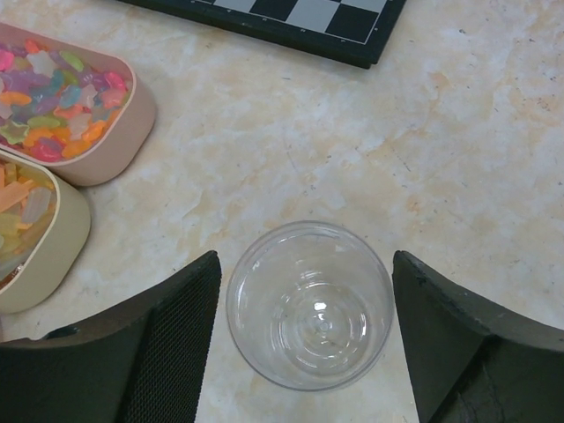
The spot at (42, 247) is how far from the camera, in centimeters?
Roughly 25.0 cm.

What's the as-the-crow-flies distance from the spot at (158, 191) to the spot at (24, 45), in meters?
Roughly 0.184 m.

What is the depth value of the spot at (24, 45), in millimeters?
Roughly 340 mm.

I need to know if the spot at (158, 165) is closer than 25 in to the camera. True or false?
True.

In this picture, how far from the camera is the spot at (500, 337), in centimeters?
Roughly 6.7 cm.

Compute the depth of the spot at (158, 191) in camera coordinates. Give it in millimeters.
Roughly 302 mm.

